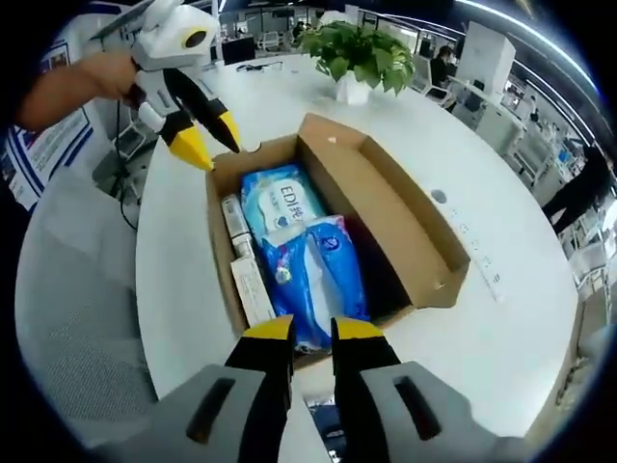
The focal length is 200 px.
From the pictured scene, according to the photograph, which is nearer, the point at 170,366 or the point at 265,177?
the point at 170,366

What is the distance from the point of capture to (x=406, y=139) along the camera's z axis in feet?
1.564

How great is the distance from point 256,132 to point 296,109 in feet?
0.563

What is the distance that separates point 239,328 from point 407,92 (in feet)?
3.706

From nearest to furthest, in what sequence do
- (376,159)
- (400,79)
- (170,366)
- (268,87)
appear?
(170,366), (376,159), (400,79), (268,87)

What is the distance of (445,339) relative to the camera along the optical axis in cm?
21.4

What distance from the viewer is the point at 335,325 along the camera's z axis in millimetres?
101

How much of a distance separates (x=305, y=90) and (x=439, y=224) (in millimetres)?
686

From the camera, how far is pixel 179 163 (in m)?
0.405

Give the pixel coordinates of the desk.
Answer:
(501, 328)

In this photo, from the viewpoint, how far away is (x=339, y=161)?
29.9 cm

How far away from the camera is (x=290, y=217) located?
0.281 meters

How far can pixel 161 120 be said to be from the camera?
12.2cm

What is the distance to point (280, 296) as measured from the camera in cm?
19.8

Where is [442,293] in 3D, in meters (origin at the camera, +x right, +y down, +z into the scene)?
(0.140, 0.069, 0.173)

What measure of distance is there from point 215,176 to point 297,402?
337 mm

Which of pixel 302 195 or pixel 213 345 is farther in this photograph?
pixel 302 195

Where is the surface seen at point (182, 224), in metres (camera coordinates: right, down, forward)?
(-0.225, -0.007, 0.311)
